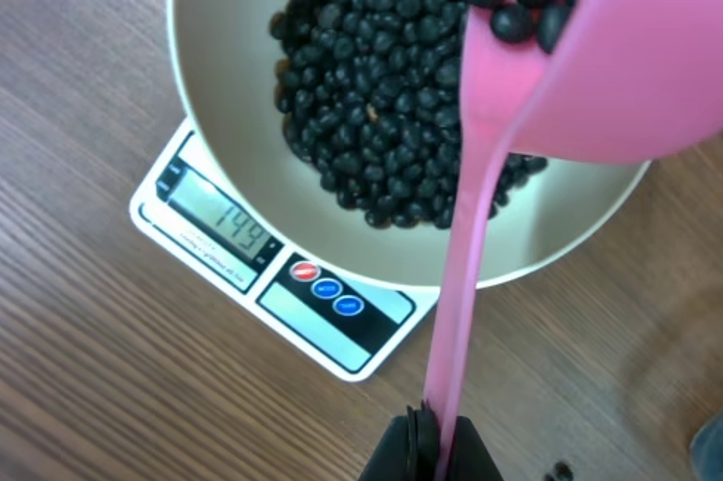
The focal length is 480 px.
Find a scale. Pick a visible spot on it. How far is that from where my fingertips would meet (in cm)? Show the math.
Where the fingertips would meet: at (432, 440), depth: about 9.5 cm
Scale: at (344, 319), depth: about 25.5 cm
Forward = object depth - fingertip depth = 25.5 - 9.5 = 16.0 cm
Right of the fingertips: about -4.7 cm
Down from the fingertips: about -0.6 cm
Total distance = sqrt(forward^2 + right^2 + down^2) = sqrt(16.0^2 + (-4.7)^2 + (-0.6)^2) = 16.7 cm
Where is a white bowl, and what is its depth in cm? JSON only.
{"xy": [226, 52], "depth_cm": 17.2}
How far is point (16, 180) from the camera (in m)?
0.248
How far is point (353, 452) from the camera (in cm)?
29.2
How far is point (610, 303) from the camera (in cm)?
28.5
